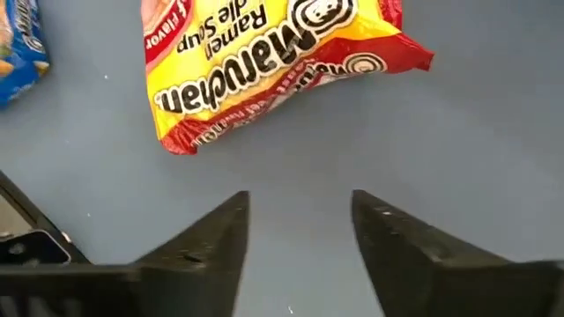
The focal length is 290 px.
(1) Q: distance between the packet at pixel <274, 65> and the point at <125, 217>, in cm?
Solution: 16.4 cm
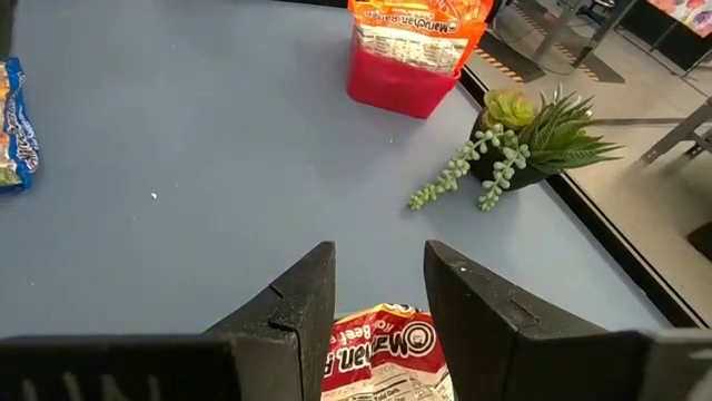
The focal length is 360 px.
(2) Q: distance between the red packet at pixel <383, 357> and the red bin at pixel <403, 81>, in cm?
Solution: 32.7 cm
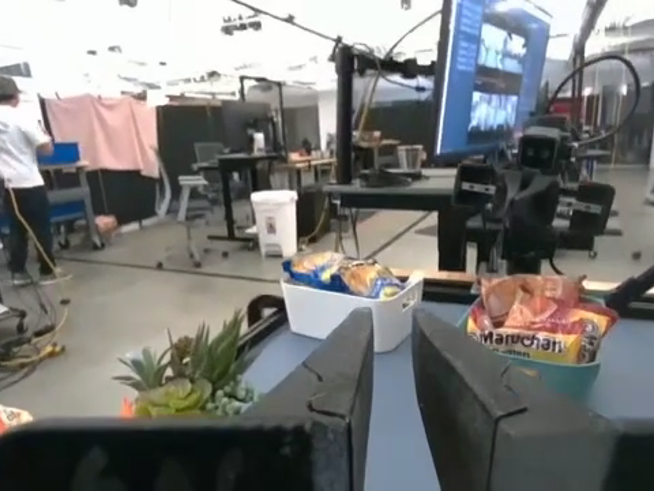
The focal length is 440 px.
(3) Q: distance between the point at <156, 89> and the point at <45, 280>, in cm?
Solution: 260.9 cm
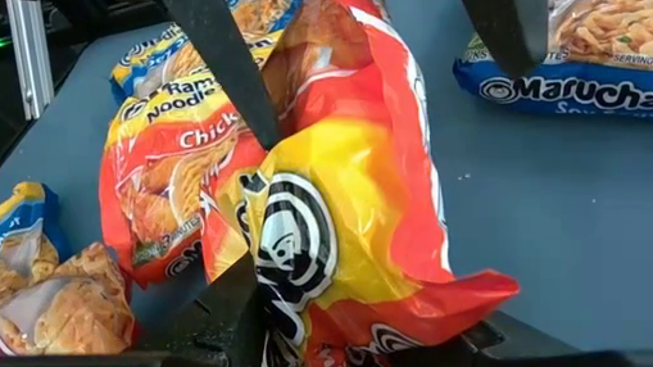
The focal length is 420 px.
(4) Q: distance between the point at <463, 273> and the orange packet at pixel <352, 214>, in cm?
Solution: 9.5 cm
